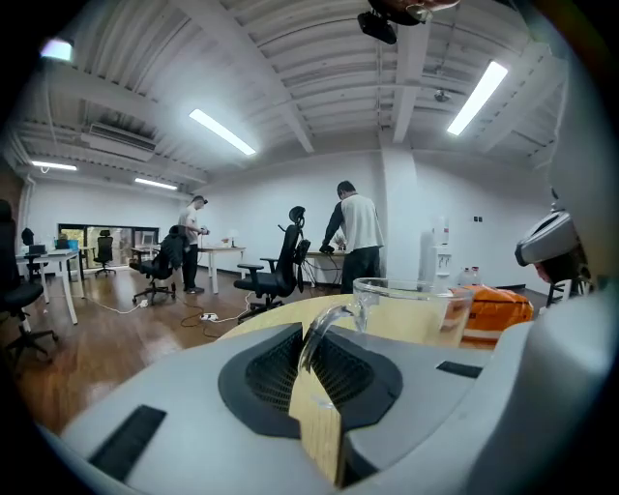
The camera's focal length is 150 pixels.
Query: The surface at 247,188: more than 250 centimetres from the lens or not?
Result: Yes.
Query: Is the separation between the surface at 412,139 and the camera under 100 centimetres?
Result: No.
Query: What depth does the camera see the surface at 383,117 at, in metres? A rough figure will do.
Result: 1.81 metres, roughly.
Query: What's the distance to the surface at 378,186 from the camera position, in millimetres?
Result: 2363 millimetres or so.
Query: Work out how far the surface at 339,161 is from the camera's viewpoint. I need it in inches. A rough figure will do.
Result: I'd say 100 inches.
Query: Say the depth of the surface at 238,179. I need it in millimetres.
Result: Around 3317 millimetres.
